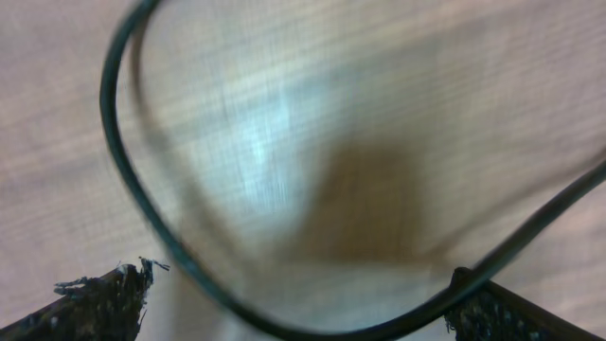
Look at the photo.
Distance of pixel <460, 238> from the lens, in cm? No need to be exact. 11 cm
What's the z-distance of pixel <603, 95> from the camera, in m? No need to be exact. 0.11 m
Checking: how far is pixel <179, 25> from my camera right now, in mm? 116 mm
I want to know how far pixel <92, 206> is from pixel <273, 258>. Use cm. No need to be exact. 7 cm
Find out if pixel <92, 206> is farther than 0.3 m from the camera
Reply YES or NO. NO
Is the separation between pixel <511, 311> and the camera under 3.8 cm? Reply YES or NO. NO
